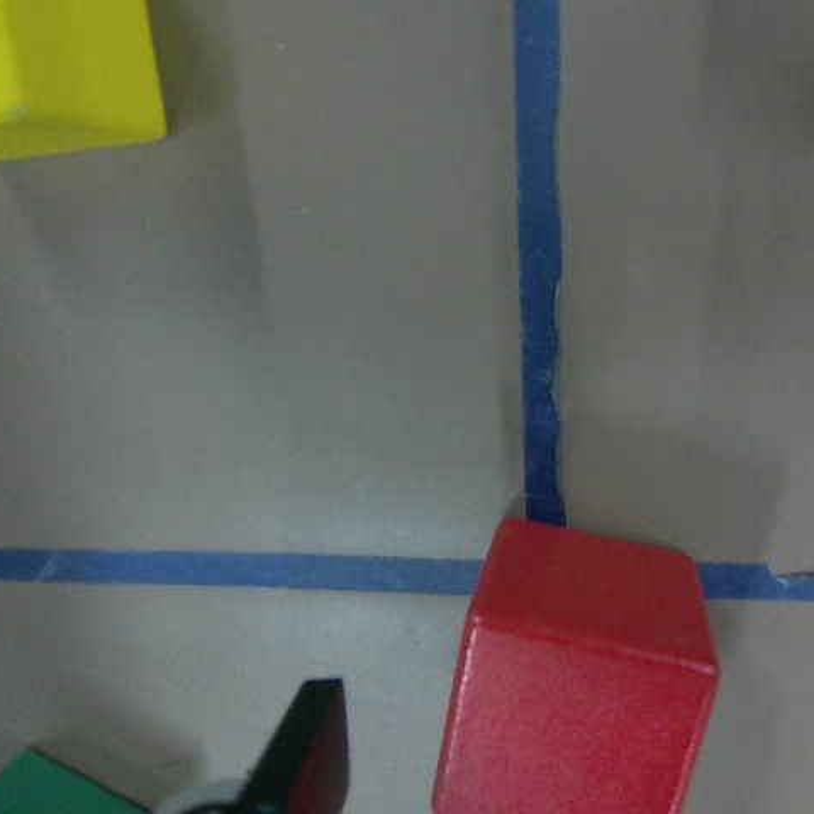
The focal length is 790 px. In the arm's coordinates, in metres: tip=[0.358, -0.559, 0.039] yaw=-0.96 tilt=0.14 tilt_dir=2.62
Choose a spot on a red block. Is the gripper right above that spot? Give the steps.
Red block: pixel (589, 674)
Where the gripper would land: (580, 690)
Offset right in the image ≈ 0.002 m
Offset up in the image ≈ 0.008 m
Image right, in the arm's axes = (cos(yaw), sin(yaw)) = (cos(-0.96), sin(-0.96)) = (0.574, -0.819)
Image up, in the arm's axes = (-sin(yaw), cos(yaw)) = (0.819, 0.574)
Move = offset right × image right + offset up × image up = 0.002 × (0.574, -0.819) + 0.008 × (0.819, 0.574) = (0.008, 0.003) m
Goal = tip + move = (0.358, -0.559) + (0.008, 0.003) = (0.366, -0.556) m
Distance to move = √(0.008² + 0.003²) = 0.009 m
Lined up (within 0.02 m)? 0.009 < 0.02, so yes
